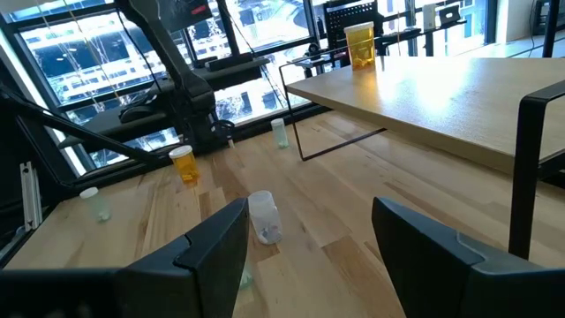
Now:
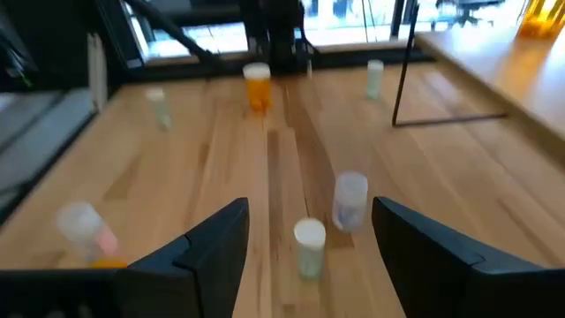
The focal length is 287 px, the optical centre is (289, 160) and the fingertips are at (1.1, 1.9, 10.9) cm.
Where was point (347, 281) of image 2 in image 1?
[276, 278]
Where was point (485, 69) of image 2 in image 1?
[342, 96]
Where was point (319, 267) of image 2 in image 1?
[250, 275]
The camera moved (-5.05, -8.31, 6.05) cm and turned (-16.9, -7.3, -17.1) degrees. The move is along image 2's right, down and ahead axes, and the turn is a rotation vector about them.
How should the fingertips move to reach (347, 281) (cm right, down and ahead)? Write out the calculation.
Match in image 1: (276, 278)
Lens distortion: small
With the camera's turn undone = (276, 278) rotated by (16.9, 7.3, 17.1) degrees = (292, 185)
Parallax in y = 185 - 281 = -96 px
Pixels from centre = 185 - 160 = 25 px
Depth = (focal length * move down - pixels from centre * move ahead) / parallax = (287 * (-8.31) - 25 * 6.05) / (-96) = (-2384.97 - 151.25) / (-96) = -2536.22 / (-96) = 26.4 cm
Right of the camera = (x - centre x) * depth / focal length = (347 - 289) * 26.4 / 287 = 5.3 cm
Down from the camera = (y - centre y) * depth / focal length = (281 - 160) * 26.4 / 287 = 11.1 cm
From the fingertips = (right, down, depth) - fingertips = (5.3, 11.1, 26.4) - (1.1, 1.9, 10.9) = (4.2, 9.2, 15.5) cm
Between the fingers? no
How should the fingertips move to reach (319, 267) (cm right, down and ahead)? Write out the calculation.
Match in image 1: (250, 275)
Lens distortion: small
With the camera's turn undone = (250, 275) rotated by (16.9, 7.3, 17.1) degrees = (270, 175)
Parallax in y = 175 - 267 = -92 px
Pixels from centre = 175 - 160 = 15 px
Depth = (focal length * move down - pixels from centre * move ahead) / parallax = (287 * (-8.31) - 15 * 6.05) / (-92) = (-2384.97 - 90.75) / (-92) = -2475.72 / (-92) = 26.9 cm
Right of the camera = (x - centre x) * depth / focal length = (319 - 289) * 26.9 / 287 = 2.8 cm
Down from the camera = (y - centre y) * depth / focal length = (267 - 160) * 26.9 / 287 = 10.0 cm
From the fingertips = (right, down, depth) - fingertips = (2.8, 10.0, 26.9) - (1.1, 1.9, 10.9) = (1.7, 8.1, 16.0) cm
Between the fingers? no
